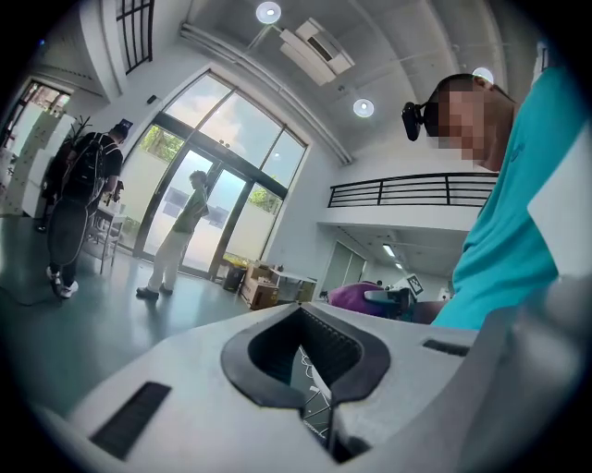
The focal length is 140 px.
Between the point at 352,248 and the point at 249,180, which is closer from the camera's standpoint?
the point at 249,180

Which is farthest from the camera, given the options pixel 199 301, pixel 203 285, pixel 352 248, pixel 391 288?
pixel 352 248

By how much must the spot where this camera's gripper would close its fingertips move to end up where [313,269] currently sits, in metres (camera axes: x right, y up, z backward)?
(0.467, -1.041, -4.189)

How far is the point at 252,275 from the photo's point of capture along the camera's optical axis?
8.750 feet

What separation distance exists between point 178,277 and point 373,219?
13.495 ft

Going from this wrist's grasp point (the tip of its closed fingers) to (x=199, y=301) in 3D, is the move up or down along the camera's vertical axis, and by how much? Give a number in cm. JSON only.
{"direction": "down", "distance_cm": 95.3}

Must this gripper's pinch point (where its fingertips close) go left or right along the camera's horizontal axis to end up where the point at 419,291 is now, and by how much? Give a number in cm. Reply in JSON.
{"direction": "right", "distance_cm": 32.0}

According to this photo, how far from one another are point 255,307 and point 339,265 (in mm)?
3916

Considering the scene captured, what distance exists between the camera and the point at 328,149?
4.175 meters

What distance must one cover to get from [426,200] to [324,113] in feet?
13.745

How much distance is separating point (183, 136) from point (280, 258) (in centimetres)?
359.4

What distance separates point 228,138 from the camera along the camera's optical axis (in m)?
2.696

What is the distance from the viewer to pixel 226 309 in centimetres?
187.6

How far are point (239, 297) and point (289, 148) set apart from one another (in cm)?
412.0

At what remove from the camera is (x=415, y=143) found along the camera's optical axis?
8.903ft

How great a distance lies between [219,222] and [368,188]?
376.7 cm

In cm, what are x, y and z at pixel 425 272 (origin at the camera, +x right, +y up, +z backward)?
(578.4, -171.9, -497.7)

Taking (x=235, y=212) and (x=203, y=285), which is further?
(x=235, y=212)

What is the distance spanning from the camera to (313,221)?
4.108 meters

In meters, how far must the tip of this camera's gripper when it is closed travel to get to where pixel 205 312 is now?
2.163

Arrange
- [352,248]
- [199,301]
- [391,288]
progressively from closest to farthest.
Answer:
[391,288] → [199,301] → [352,248]

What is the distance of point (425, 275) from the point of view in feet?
16.035

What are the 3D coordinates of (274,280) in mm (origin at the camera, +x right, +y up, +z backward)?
(-518, -1008, -2958)

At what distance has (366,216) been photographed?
302.3 cm

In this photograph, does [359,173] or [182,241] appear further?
[359,173]

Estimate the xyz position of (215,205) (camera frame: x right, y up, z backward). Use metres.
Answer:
(-1.773, 0.622, -2.716)

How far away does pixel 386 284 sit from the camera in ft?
19.662
